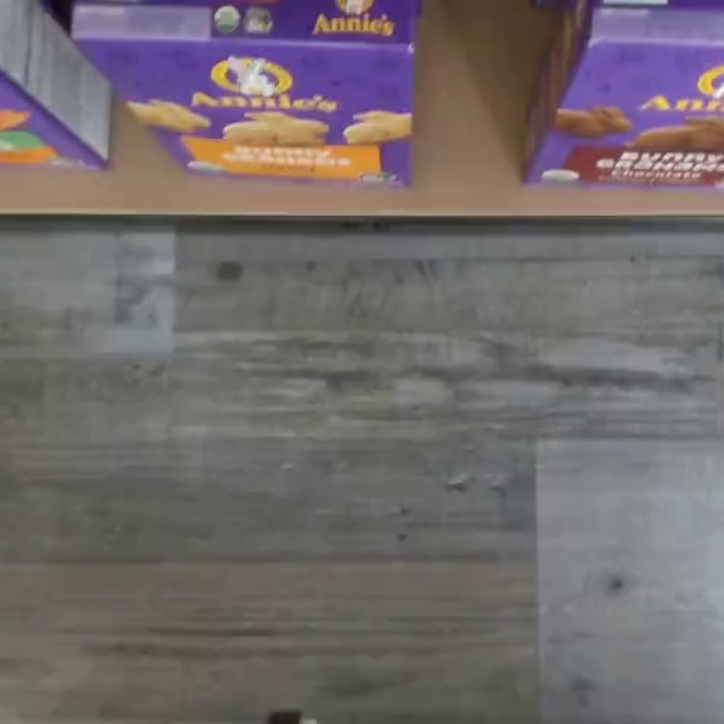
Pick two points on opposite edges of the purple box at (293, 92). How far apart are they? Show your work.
Real size ~ 13.3 cm
Opposite edges: (121, 92), (412, 92)
Size in the image = 412 - 121 = 291 px
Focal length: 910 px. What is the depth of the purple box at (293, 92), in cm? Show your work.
Depth = focal length * real size / size in the image = 910 * 13.3 / 291 = 41.6 cm
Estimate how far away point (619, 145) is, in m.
0.468
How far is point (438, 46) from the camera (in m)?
0.560
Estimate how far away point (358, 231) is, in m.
0.625
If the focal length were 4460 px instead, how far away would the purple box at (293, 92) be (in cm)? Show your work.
Depth = focal length * real size / size in the image = 4460 * 13.3 / 291 = 203.8 cm
